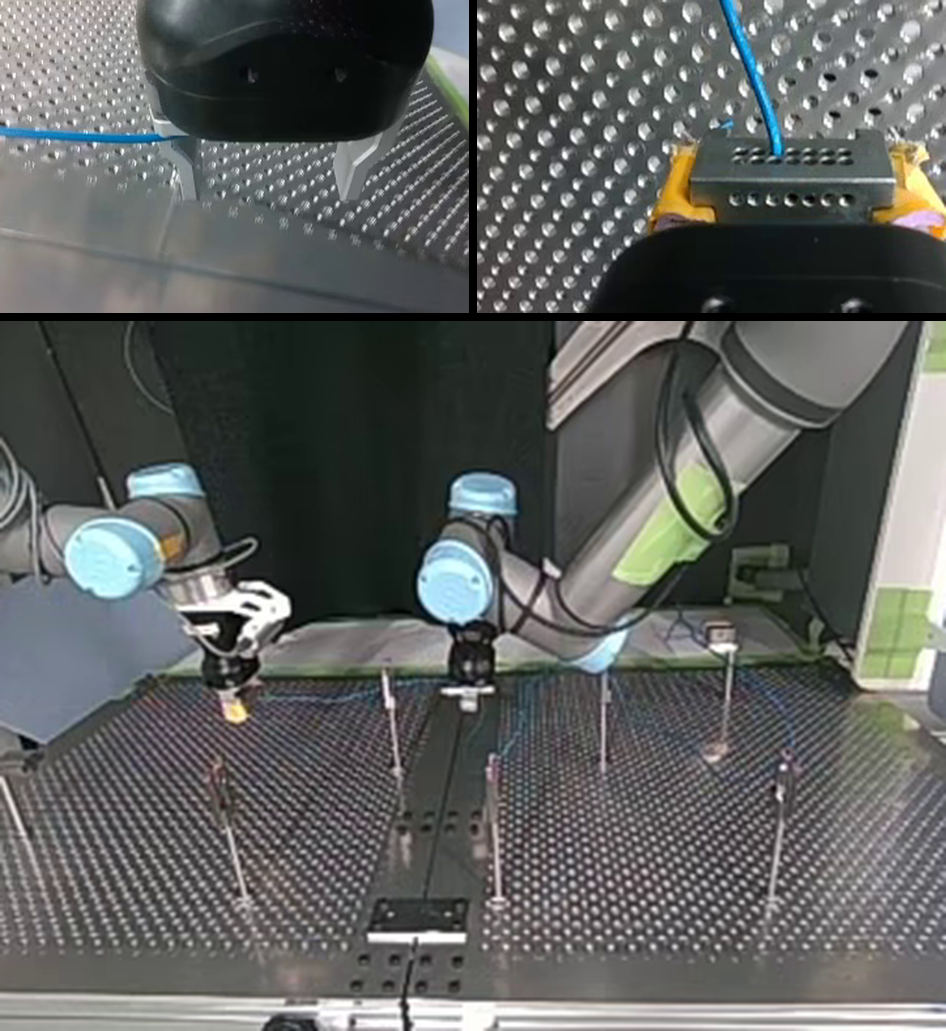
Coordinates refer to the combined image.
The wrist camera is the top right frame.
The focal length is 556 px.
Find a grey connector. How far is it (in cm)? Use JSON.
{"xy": [789, 169], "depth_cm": 11.9}
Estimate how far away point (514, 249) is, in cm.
34.6
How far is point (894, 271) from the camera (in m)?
0.079
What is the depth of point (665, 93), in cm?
28.3
